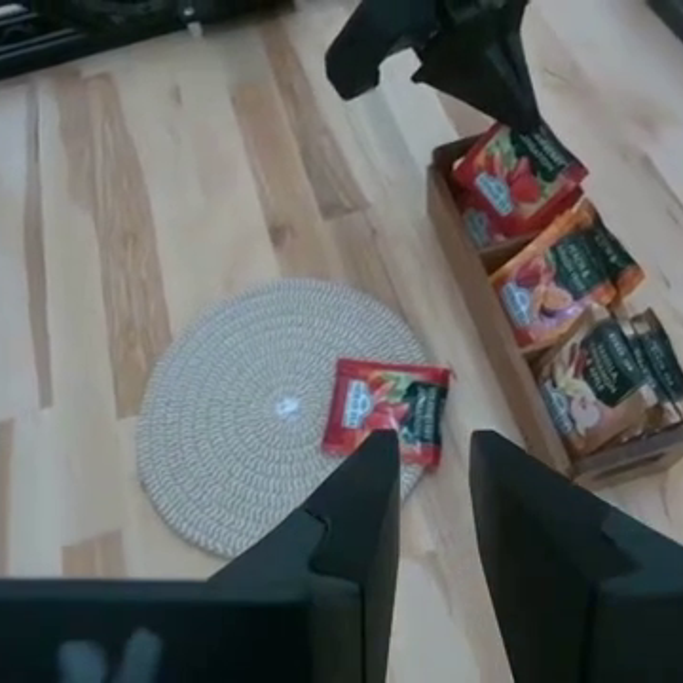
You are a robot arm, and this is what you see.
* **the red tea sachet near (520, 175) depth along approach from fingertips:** 32.7 cm
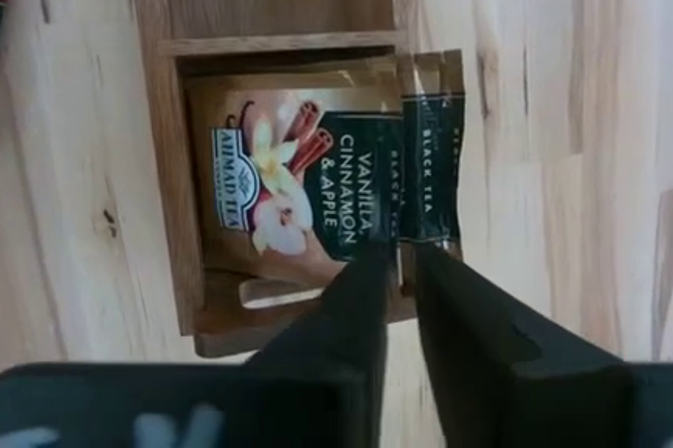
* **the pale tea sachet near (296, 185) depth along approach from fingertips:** 4.0 cm
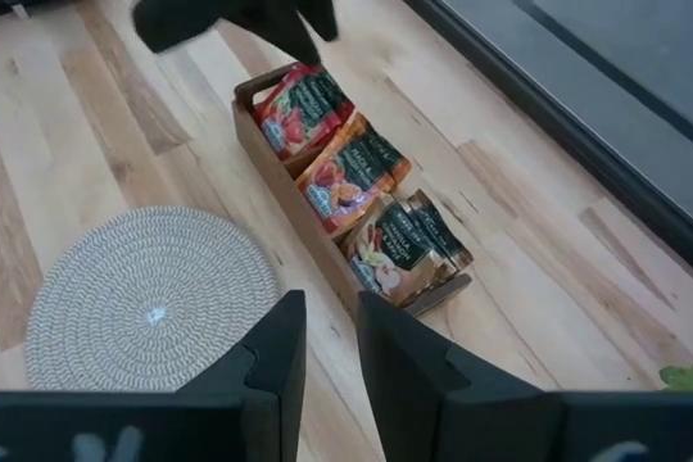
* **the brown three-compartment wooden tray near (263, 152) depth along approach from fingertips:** 26.5 cm
